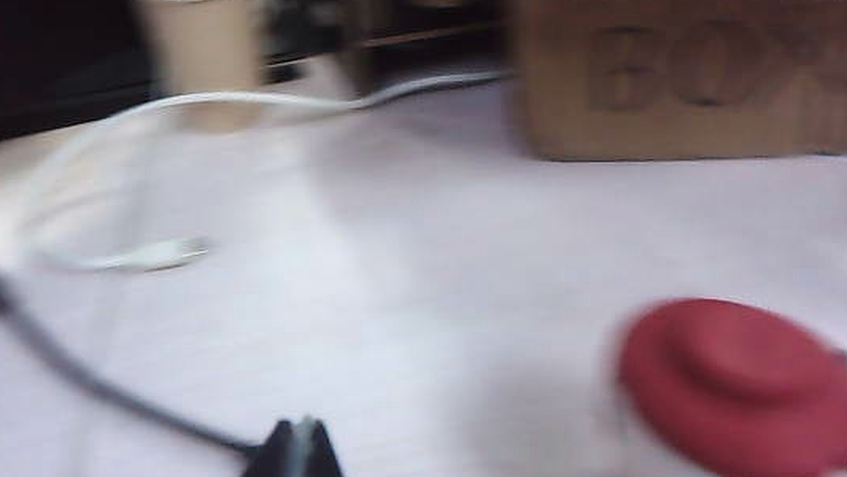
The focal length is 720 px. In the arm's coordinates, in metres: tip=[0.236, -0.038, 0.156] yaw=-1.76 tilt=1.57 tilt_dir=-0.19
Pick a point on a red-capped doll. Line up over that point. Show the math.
Red-capped doll: pixel (734, 411)
Spot straight below the gripper: below the picture
Gap right in the picture ≈ 0.094 m
Gap up in the picture ≈ 0.064 m
Picture right, in the arm's axes = (cos(yaw), sin(yaw)) = (cos(-1.76), sin(-1.76)) = (-0.188, -0.982)
Picture up, in the arm's axes = (-sin(yaw), cos(yaw)) = (0.982, -0.188)
Move = gap right × picture right + gap up × picture up = 0.094 × (-0.188, -0.982) + 0.064 × (0.982, -0.188) = (0.045, -0.104) m
New position = tip + move = (0.236, -0.038) + (0.045, -0.104) = (0.281, -0.142) m
Length of the move = √(0.045² + (-0.104)²) = 0.113 m
Lined up to begin with (within 0.02 m)? 0.113 ≥ 0.02, so no
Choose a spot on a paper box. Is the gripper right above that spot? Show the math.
Paper box: pixel (695, 59)
Spot straight below the gripper: below the picture
Gap right in the picture ≈ 0.163 m
Gap up in the picture ≈ 0.281 m
Picture right, in the arm's axes = (cos(yaw), sin(yaw)) = (cos(-1.76), sin(-1.76)) = (-0.188, -0.982)
Picture up, in the arm's axes = (-sin(yaw), cos(yaw)) = (0.982, -0.188)
Move = gap right × picture right + gap up × picture up = 0.163 × (-0.188, -0.982) + 0.281 × (0.982, -0.188) = (0.245, -0.213) m
New position = tip + move = (0.236, -0.038) + (0.245, -0.213) = (0.481, -0.251) m
Length of the move = √(0.245² + (-0.213)²) = 0.325 m
Lined up (within 0.02 m)? 0.325 ≥ 0.02, so no
